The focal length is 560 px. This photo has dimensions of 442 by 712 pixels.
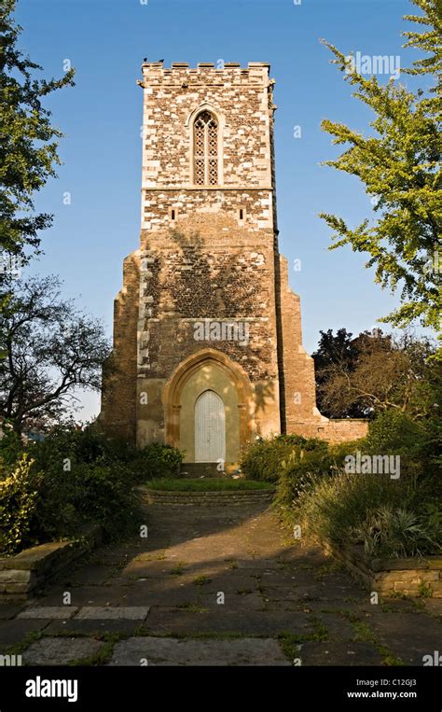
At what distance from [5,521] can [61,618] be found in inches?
62.5

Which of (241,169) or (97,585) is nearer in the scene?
(97,585)

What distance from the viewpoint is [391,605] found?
16.7 ft

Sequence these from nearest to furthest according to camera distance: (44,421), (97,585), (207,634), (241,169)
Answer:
(207,634), (97,585), (44,421), (241,169)

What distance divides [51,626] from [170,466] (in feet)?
41.8

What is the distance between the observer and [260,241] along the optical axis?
19844mm

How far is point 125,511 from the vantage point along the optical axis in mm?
8977

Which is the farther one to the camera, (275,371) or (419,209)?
(275,371)

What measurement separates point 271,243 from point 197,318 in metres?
3.80

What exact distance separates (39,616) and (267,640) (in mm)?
1953

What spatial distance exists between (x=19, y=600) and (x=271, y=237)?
16493 mm

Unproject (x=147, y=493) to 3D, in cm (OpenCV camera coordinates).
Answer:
(-178, 333, 1366)

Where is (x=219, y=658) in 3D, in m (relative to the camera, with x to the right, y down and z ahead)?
(-0.01, 2.01, 3.74)

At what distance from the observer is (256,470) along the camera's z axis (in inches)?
626

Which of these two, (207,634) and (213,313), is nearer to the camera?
(207,634)

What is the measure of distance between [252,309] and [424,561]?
14272mm

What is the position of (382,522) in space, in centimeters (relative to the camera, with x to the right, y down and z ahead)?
(180, 184, 625)

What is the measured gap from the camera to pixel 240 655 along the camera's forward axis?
3.77 meters

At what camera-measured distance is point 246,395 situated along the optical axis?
1870 centimetres

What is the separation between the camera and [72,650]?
153 inches

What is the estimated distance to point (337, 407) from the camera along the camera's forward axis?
24.2m

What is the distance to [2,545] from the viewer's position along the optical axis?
226 inches

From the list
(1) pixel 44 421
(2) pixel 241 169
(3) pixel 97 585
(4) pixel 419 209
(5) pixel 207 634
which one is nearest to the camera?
(5) pixel 207 634
